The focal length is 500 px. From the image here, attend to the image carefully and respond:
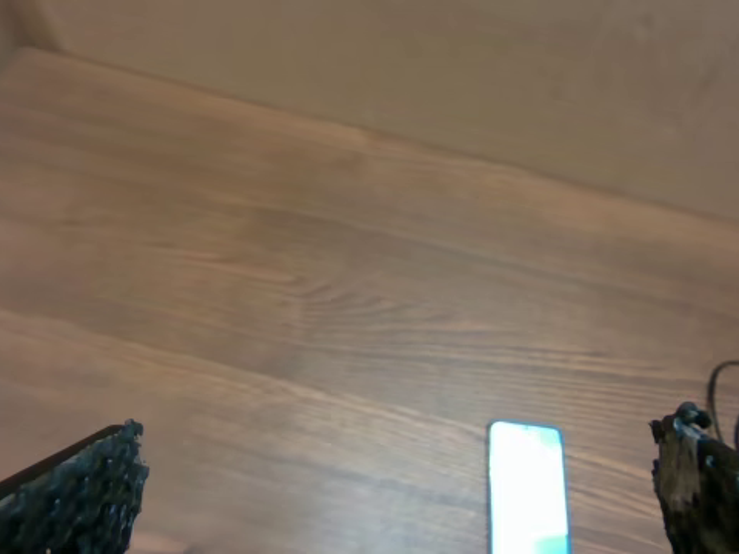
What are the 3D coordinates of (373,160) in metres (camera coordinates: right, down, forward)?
(0.006, -0.157, 0.677)

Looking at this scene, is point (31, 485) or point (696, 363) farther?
point (696, 363)

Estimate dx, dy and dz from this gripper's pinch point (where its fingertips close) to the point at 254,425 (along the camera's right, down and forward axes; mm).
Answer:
(-114, 112, 397)

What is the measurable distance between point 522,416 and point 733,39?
45.1 centimetres

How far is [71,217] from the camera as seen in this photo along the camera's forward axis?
1.911 feet

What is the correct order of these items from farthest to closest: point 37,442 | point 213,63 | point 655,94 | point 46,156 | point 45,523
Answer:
point 213,63, point 46,156, point 655,94, point 37,442, point 45,523

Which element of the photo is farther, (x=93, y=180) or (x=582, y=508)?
(x=93, y=180)

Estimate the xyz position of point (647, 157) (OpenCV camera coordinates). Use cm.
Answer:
(36.7, -15.8, 64.9)

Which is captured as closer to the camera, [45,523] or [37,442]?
[45,523]

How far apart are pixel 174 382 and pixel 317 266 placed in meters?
0.197

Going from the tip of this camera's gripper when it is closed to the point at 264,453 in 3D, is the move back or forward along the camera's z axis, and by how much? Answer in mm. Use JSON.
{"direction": "forward", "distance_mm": 385}

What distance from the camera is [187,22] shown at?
2.066 ft

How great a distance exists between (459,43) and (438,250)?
242 mm

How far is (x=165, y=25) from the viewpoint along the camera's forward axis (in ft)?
2.104

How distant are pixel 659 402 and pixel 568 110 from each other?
0.364 meters

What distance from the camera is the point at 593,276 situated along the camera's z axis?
2.054ft

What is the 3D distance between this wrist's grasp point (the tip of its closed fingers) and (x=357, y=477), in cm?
41.5

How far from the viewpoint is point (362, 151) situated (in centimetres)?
68.3

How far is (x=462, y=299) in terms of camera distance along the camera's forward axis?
588mm

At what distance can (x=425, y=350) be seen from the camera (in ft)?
1.807

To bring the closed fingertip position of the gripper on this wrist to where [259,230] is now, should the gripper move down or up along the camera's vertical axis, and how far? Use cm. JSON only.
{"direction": "up", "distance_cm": 9.0}

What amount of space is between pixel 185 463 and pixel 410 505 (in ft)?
0.704

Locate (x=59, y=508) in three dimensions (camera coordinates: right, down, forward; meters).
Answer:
(-0.045, 0.033, 0.072)

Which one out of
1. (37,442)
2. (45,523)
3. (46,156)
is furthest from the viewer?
(46,156)

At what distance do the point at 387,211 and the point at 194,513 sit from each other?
39.4cm

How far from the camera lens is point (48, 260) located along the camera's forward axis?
553mm

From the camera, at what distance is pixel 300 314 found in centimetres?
55.5
